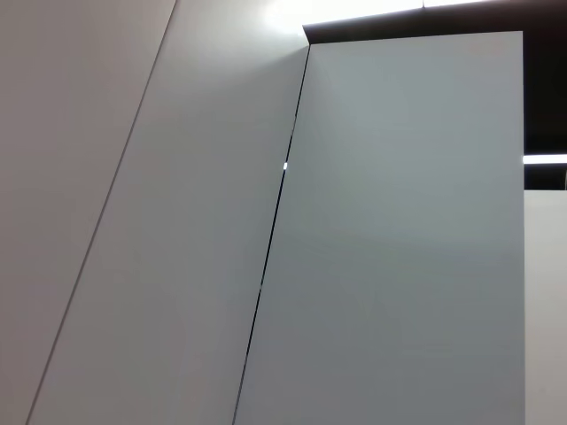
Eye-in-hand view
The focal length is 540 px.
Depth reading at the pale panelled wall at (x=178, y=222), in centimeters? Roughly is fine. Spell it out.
Sixty-six centimetres.

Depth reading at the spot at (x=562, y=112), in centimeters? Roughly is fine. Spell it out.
Three hundred fifty-eight centimetres.

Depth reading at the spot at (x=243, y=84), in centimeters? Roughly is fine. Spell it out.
Eighty-three centimetres.

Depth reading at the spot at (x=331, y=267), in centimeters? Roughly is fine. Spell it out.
Ninety centimetres.

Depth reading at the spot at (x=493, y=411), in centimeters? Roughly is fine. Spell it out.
Seventy-two centimetres.

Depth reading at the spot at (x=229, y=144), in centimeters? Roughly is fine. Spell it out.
Seventy-nine centimetres.

